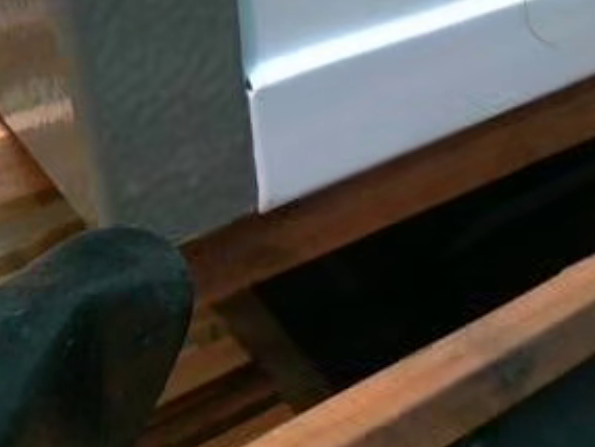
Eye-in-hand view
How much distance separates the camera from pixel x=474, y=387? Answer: 11.0 cm
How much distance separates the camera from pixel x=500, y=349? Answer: 11.2 cm
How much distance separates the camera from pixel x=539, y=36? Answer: 14.4 cm
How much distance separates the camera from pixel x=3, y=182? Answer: 16.3 cm
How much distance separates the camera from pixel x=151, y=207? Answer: 11.4 cm
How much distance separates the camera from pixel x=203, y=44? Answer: 10.4 cm
